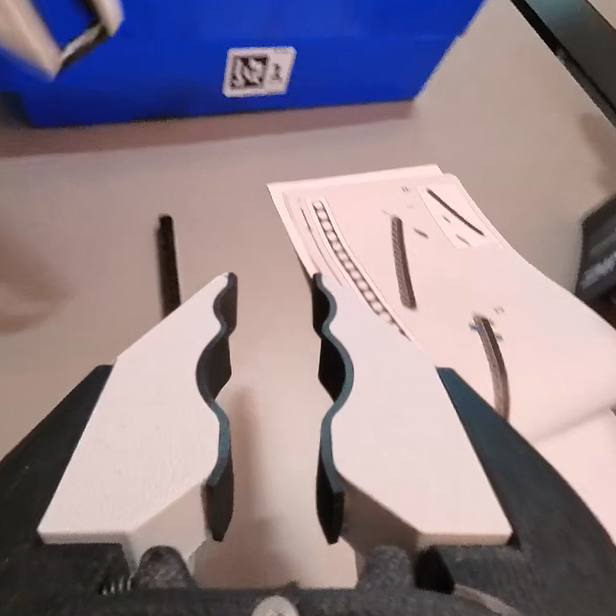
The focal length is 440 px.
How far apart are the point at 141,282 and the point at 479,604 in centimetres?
19.3

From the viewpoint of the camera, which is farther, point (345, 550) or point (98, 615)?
point (345, 550)

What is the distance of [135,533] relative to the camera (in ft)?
0.20

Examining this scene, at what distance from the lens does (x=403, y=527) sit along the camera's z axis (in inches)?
2.54

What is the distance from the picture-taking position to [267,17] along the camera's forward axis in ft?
0.77

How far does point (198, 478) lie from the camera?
2.68 inches

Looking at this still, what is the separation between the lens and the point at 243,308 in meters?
0.22

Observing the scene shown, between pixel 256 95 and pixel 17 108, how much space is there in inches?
5.51

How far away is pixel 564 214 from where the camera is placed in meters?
0.32

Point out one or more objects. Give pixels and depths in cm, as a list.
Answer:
- open instruction booklet [461,303]: 23.5 cm
- long black beam [167,269]: 21.3 cm

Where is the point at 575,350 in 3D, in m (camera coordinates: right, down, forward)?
(0.125, 0.021, 0.221)

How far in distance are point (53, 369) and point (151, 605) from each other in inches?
6.30

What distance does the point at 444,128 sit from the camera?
33.8 centimetres

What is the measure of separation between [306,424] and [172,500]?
13.8 cm

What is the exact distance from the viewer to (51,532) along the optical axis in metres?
0.06

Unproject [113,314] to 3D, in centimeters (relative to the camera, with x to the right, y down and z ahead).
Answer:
(-9.2, 0.3, 20.0)
